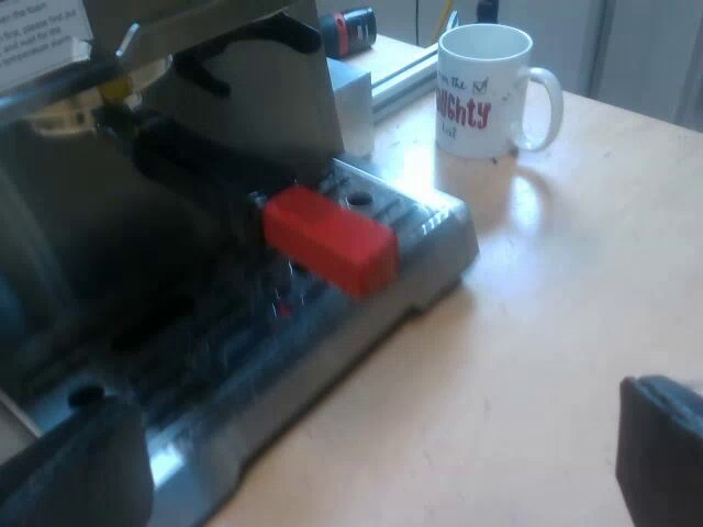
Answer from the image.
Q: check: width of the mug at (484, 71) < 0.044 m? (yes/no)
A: no
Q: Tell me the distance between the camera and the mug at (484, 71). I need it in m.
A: 0.560 m
